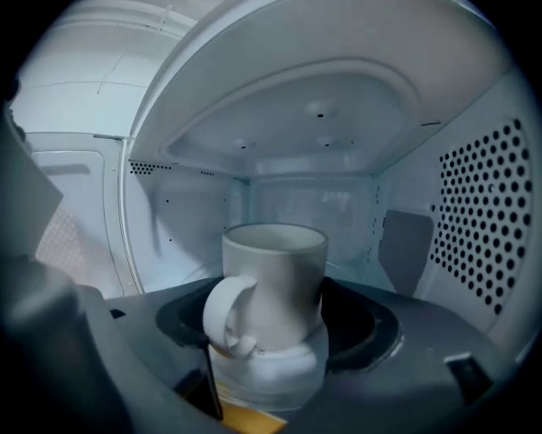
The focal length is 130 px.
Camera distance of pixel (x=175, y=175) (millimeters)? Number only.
165

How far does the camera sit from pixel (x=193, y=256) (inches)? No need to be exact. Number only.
8

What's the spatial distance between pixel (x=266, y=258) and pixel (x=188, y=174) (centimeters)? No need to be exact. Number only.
20

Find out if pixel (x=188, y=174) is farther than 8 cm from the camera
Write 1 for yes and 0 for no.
1

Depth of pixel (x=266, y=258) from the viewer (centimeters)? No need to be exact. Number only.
7

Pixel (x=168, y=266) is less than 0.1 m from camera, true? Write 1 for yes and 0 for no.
0

